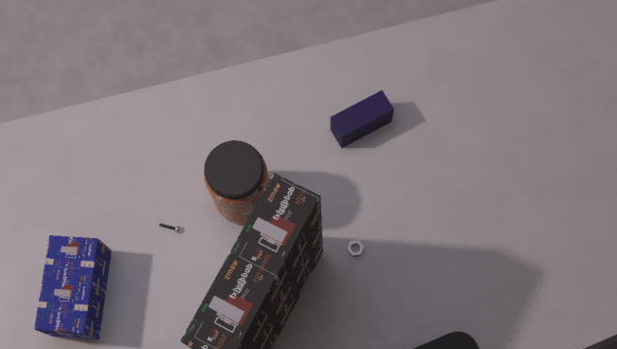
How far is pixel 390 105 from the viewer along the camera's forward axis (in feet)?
3.735

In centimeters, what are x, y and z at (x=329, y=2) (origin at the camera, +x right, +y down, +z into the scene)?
(5.0, -41.8, 205.9)

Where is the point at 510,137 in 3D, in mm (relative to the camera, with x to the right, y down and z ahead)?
(277, -50, 1170)

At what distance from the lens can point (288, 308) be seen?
1.058m

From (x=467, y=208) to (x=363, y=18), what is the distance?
998mm

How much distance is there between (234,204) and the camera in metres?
1.040

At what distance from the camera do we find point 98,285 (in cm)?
108.1

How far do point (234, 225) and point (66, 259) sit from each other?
225 millimetres

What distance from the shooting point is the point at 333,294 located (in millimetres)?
1111

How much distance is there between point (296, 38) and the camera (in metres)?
2.032

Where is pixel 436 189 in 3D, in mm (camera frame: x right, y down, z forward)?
(173, 20, 1151)

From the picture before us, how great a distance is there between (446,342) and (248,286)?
1.141 ft

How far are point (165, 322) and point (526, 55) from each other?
62.4 cm

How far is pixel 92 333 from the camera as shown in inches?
42.01

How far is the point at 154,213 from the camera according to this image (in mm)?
1151

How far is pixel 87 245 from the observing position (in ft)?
3.499
